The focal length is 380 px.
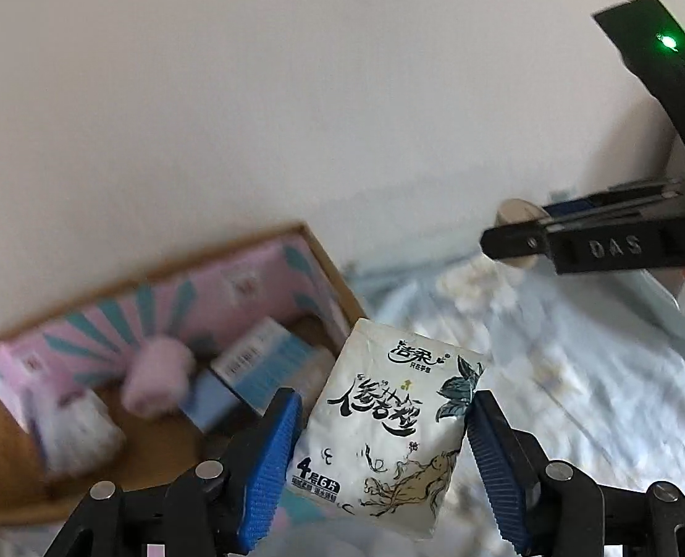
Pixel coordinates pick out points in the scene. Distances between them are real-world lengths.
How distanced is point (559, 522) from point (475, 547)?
0.593 ft

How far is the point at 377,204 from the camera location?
11.23 inches

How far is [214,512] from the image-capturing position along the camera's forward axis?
0.216ft

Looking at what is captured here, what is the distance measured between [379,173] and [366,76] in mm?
74

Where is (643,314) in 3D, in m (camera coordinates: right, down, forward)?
(0.300, 0.026, 0.292)

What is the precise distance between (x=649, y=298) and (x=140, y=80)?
44.9 centimetres

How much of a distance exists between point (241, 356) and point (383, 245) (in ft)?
0.470

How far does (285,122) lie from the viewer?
228mm

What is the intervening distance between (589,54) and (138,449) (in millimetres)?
503

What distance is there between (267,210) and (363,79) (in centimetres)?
11.1

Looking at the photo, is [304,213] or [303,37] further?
[304,213]

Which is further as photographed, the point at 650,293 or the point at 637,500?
the point at 650,293

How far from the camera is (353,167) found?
261 millimetres

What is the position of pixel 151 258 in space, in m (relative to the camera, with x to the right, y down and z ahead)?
(-0.140, -0.018, 0.253)

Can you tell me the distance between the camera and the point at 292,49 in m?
0.199

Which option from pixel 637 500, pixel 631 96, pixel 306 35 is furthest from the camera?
pixel 631 96

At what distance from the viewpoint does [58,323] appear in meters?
0.243

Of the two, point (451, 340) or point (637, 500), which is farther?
point (451, 340)

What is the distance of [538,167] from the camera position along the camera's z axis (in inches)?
11.83

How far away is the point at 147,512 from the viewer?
0.066 m

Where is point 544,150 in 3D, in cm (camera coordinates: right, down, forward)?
(17.5, -12.0, 29.0)

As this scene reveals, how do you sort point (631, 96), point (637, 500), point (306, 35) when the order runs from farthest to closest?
point (631, 96) → point (306, 35) → point (637, 500)

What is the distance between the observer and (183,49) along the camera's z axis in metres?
0.178
